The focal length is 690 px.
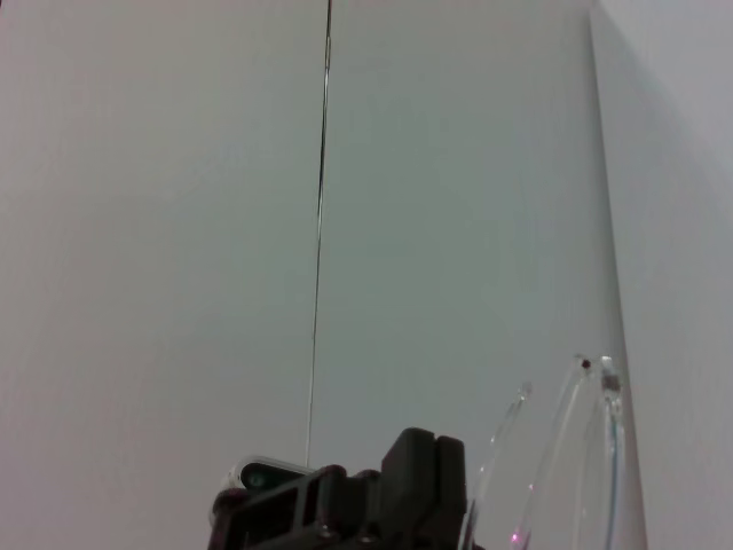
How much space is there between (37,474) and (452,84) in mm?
609

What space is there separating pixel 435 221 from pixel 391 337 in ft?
0.47

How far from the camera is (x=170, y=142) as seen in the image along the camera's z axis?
0.75 metres

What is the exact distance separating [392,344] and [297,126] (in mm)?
266

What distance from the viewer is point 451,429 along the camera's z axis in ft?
2.40

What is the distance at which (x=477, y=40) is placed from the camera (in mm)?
852

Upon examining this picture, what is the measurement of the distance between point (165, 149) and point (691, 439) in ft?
2.00

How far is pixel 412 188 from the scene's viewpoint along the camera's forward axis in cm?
79.0

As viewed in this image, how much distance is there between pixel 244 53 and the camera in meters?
0.79

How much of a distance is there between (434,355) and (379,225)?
15.7cm

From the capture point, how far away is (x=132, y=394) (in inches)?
26.91

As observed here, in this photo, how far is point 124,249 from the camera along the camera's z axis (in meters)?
0.71

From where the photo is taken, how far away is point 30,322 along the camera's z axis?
68.2 cm

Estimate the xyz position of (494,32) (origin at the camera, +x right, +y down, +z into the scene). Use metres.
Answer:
(0.148, -0.301, 0.860)

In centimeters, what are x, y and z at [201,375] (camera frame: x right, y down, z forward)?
(-17.4, 9.9, 69.9)

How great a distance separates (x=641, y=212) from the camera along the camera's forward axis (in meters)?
0.77

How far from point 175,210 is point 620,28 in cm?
55.1

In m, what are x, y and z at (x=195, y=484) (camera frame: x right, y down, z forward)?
(-0.173, 0.201, 0.675)
